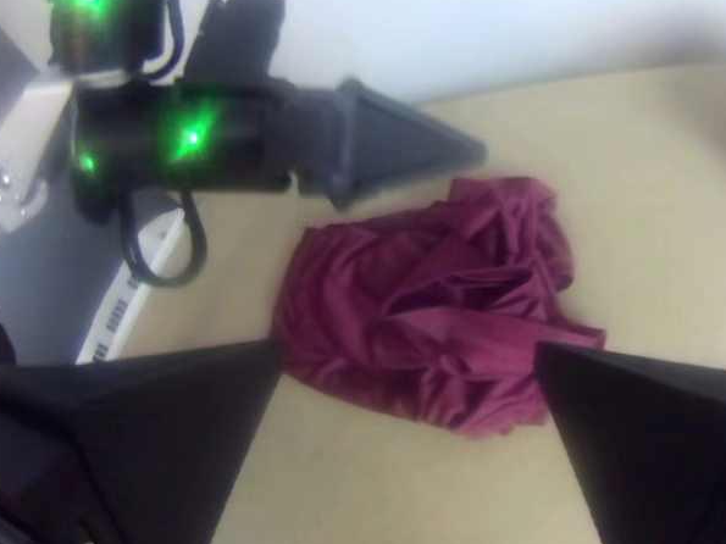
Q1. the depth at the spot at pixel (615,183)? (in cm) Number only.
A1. 32.1

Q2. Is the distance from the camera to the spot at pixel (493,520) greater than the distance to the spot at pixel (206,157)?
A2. yes

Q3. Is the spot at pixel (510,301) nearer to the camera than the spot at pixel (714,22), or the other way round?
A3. spot at pixel (510,301)

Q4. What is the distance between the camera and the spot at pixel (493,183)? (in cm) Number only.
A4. 34.4

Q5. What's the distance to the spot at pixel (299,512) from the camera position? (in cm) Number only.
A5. 33.6

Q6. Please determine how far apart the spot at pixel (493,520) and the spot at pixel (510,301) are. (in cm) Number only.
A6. 15.7

